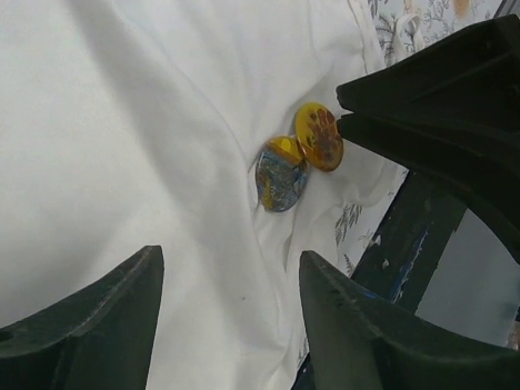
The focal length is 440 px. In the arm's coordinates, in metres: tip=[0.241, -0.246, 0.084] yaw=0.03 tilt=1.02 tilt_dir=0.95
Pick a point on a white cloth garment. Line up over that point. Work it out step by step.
White cloth garment: at (90, 87)
Where the gripper would land: (131, 232)
Error right in the picture ≈ -0.018 m
Error up in the picture ≈ 0.061 m
Picture right, in the arm's axes = (cos(yaw), sin(yaw)) = (cos(0.03), sin(0.03)) = (1.000, 0.030)
Picture up, in the arm's axes = (-sin(yaw), cos(yaw)) = (-0.030, 1.000)
Move = error right · picture right + error up · picture up = -0.018 · (1.000, 0.030) + 0.061 · (-0.030, 1.000) = (-0.020, 0.060) m
Target = tip + move = (0.241, -0.246) + (-0.020, 0.060) = (0.221, -0.186) m
Distance to move = √((-0.020)² + 0.060²) = 0.063 m
Lined up before moving (within 0.02 m)? 0.063 ≥ 0.02, so no
